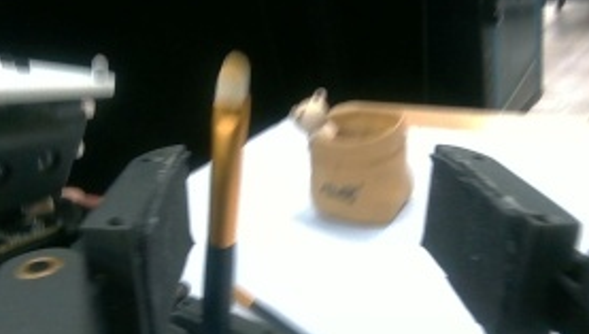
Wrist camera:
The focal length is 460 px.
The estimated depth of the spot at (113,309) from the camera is 0.073 meters.
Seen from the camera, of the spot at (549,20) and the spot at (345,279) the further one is the spot at (549,20).
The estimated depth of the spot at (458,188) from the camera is 0.094 meters.
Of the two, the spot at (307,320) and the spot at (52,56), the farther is the spot at (52,56).
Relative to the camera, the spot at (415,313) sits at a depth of 0.280 meters.
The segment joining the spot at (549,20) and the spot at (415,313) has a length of 3.780 meters.
